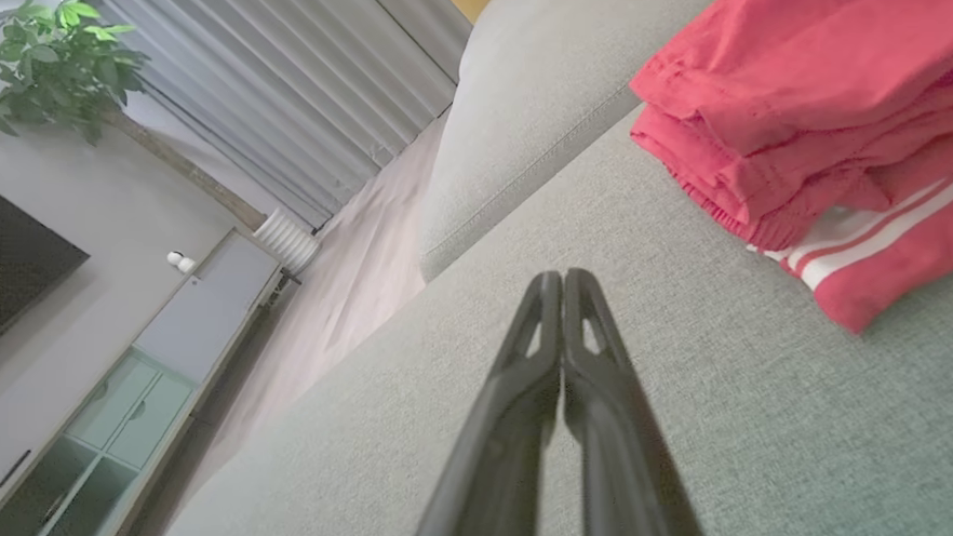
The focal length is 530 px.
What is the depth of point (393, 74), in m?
3.688
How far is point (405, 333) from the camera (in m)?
0.430
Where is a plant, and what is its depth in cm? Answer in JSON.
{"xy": [61, 62], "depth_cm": 266.7}
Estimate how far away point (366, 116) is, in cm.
382.2
